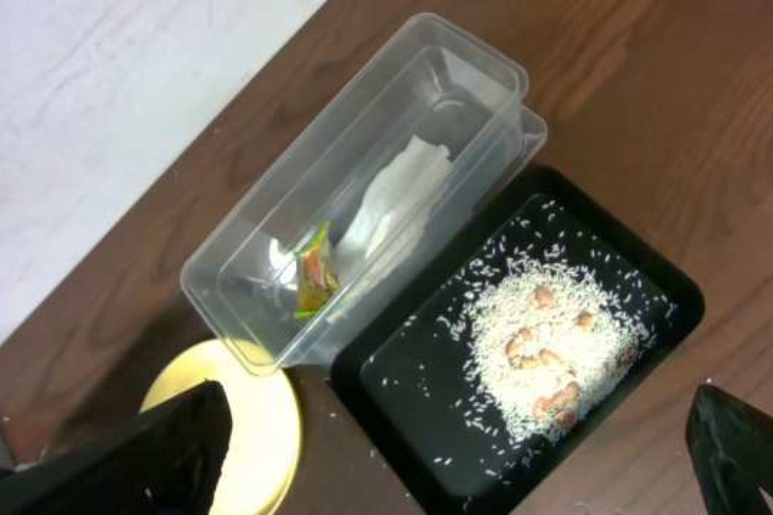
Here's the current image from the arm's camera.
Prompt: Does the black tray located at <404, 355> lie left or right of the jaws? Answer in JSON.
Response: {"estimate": "left"}

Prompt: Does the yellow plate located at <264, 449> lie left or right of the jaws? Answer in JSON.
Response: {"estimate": "left"}

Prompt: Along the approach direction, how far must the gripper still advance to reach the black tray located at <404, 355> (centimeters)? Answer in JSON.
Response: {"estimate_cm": 27.9}

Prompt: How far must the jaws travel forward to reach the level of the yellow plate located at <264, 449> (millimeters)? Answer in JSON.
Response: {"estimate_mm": 247}

